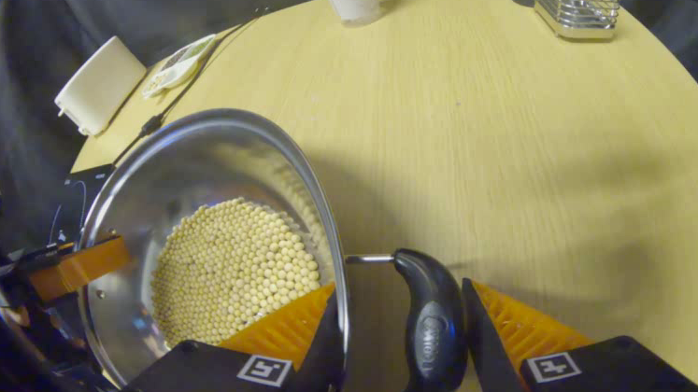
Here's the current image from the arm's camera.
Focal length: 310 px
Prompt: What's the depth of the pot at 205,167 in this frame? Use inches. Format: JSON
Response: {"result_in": 8.7}

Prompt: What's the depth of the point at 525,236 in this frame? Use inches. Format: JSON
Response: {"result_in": 6.2}

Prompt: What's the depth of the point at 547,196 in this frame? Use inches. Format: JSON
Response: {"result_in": 6.4}

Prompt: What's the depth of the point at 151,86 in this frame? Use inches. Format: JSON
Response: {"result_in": 18.7}

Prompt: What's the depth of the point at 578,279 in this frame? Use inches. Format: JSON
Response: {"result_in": 5.2}

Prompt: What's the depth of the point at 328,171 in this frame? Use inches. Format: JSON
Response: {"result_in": 9.3}

